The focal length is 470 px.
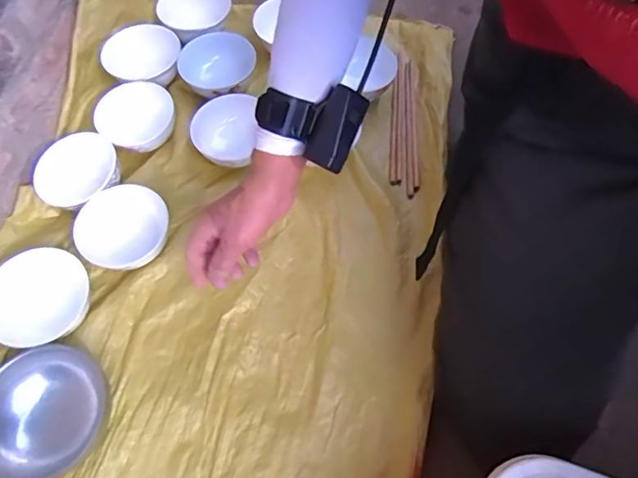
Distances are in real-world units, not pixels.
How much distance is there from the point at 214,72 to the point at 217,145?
14.4 centimetres

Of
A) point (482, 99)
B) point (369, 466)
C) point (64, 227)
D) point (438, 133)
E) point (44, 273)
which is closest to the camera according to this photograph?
point (482, 99)

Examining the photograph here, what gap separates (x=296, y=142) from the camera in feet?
1.379

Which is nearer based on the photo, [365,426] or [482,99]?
[482,99]

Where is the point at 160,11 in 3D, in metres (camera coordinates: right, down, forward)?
(-0.246, -0.352, 0.727)

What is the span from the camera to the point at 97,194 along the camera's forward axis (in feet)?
1.962

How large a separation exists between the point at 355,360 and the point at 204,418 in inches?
7.16

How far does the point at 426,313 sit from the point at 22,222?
53.5 centimetres

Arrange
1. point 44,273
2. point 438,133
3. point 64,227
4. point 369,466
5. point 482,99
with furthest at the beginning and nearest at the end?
point 438,133, point 64,227, point 44,273, point 369,466, point 482,99

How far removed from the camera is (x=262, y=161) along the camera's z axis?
42.6 centimetres

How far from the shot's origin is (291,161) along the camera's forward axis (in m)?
0.431

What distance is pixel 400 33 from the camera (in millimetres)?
765

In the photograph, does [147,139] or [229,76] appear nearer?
[147,139]

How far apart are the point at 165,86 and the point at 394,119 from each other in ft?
1.142

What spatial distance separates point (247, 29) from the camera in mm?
787

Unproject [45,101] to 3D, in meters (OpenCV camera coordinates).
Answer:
(-0.374, -0.189, 0.641)

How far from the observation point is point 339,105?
40.0 cm

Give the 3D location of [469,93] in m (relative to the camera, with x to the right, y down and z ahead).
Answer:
(0.127, -0.123, 0.396)

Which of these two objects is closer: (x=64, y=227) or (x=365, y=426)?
(x=365, y=426)

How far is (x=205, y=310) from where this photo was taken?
58.1 cm

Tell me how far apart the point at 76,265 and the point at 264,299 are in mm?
229

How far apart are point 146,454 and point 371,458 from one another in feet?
0.795

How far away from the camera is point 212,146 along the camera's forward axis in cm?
65.0
